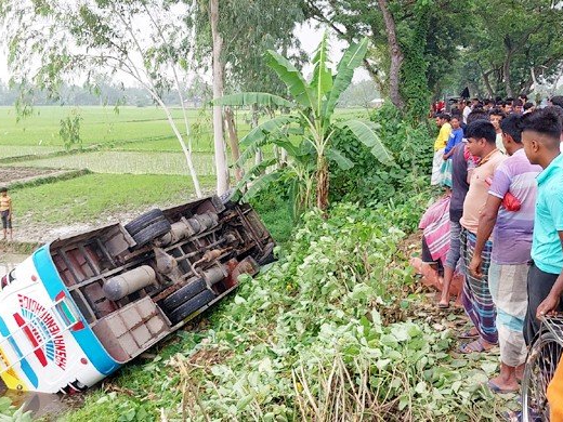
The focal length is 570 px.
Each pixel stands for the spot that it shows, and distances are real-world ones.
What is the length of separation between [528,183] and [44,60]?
13.4m

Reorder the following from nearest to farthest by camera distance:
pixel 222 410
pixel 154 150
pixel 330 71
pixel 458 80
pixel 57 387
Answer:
pixel 222 410, pixel 57 387, pixel 330 71, pixel 154 150, pixel 458 80

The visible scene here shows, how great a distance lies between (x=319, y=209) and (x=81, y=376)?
14.6 ft

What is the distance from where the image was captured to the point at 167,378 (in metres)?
6.01

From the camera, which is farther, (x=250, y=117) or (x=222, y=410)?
(x=250, y=117)

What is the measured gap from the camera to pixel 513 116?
3.79 metres

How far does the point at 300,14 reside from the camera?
15181mm

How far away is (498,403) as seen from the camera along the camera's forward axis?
3204 millimetres

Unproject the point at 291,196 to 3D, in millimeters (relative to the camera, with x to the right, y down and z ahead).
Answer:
(202, -285, 11217)

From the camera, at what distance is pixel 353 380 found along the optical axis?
133 inches

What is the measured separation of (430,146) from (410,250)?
245 inches

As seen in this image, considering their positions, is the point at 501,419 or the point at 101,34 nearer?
the point at 501,419

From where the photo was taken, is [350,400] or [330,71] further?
[330,71]

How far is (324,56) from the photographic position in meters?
9.50

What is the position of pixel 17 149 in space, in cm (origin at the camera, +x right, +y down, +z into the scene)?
(-1443, -335, 3172)

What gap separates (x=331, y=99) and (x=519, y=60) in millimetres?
28669

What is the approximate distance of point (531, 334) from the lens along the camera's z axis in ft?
9.91

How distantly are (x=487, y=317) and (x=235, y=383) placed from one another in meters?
1.76

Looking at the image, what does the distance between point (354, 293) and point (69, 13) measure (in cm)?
1250

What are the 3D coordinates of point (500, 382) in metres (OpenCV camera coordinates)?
(1.30, 1.02, 3.39)

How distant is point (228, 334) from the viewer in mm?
5940

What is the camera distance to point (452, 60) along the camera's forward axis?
95.7 feet

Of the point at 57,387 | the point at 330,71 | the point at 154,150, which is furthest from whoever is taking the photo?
the point at 154,150
